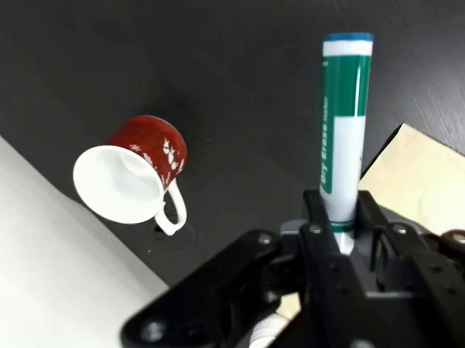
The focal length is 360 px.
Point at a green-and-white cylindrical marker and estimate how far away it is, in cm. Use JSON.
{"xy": [345, 137], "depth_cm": 14.1}
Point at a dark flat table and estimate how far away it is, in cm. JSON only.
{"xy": [249, 92], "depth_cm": 40.4}
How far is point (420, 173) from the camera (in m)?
0.442
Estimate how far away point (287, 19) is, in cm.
36.4
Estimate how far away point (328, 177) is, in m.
0.151
